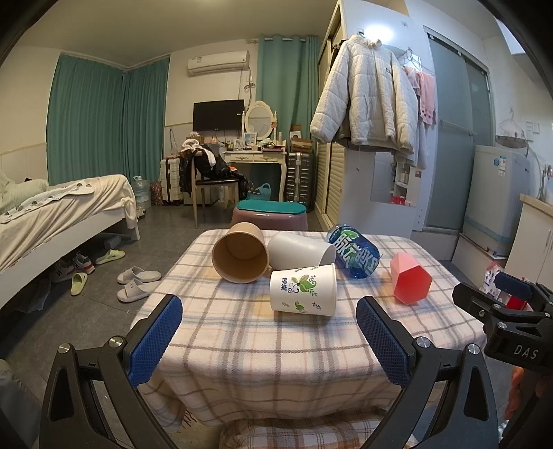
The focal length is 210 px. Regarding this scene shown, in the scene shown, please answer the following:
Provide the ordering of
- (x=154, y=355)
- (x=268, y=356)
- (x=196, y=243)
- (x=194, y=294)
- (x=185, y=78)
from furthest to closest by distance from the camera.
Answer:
(x=185, y=78)
(x=196, y=243)
(x=194, y=294)
(x=268, y=356)
(x=154, y=355)

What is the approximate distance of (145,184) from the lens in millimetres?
2505

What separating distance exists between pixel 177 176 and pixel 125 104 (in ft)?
6.342

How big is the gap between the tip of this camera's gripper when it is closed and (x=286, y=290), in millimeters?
126

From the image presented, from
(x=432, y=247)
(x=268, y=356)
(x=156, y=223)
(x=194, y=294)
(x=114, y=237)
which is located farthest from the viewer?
(x=156, y=223)

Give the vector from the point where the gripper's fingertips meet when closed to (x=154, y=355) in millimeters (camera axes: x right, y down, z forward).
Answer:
(-49, 17, -58)

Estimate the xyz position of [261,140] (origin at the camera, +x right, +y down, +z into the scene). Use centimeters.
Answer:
(-8.7, -122.8, 252.9)

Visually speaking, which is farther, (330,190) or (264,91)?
(264,91)

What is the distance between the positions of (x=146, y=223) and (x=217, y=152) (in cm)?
126.1

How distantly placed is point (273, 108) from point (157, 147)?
6.121ft

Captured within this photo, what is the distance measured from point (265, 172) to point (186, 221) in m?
1.120

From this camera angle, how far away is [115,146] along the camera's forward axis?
2647mm

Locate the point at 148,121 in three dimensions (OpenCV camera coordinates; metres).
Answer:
(-1.922, -1.837, 2.648)

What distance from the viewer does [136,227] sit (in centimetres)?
158.0

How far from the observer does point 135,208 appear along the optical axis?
1.498 m

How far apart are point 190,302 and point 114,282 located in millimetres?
1176

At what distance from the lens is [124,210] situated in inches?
55.51

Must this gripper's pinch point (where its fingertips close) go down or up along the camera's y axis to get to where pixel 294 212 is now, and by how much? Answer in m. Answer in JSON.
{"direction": "up", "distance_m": 0.135}

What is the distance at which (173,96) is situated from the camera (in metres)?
2.468

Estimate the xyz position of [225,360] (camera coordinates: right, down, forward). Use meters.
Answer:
(-0.046, 0.133, 0.197)

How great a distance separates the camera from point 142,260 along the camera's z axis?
52.79 inches

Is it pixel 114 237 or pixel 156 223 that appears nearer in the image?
pixel 114 237

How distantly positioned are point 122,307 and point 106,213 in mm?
756

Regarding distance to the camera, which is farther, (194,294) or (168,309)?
(194,294)

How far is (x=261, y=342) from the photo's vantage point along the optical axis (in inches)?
8.86

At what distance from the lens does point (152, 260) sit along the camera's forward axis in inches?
53.44

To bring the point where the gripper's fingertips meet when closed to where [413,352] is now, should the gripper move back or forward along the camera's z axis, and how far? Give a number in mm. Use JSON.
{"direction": "back", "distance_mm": 74}
